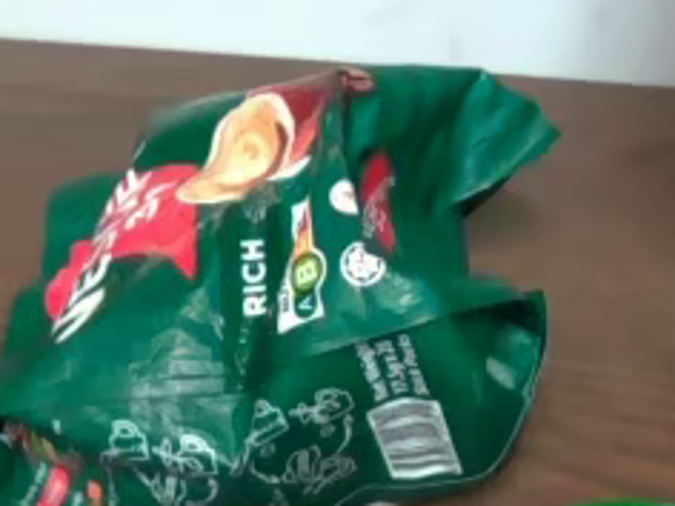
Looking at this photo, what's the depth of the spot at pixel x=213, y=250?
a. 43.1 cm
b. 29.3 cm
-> b.
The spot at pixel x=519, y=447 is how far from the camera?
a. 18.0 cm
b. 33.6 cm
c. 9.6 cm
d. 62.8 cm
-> b.
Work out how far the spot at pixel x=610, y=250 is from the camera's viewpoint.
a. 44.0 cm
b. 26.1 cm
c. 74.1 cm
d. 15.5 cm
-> a.
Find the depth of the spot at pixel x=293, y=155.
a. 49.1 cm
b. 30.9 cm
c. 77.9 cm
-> b.
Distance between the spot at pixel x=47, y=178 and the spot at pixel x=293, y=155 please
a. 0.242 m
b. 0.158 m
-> a.
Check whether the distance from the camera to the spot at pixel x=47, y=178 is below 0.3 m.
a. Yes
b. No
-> b.
